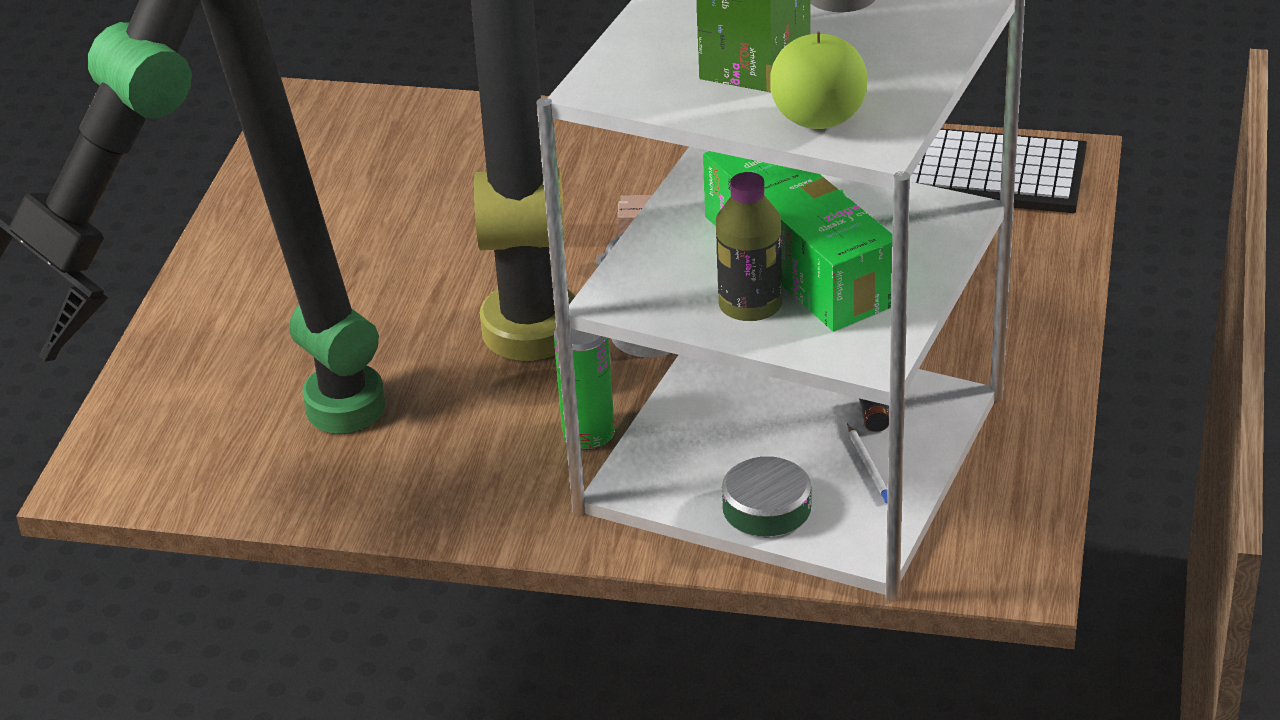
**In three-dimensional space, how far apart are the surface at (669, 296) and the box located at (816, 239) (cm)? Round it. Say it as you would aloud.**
fifteen centimetres

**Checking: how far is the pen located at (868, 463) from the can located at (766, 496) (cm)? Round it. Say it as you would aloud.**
thirteen centimetres

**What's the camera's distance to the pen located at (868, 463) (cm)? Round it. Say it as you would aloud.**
two hundred forty-two centimetres

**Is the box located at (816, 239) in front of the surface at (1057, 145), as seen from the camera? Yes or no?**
yes

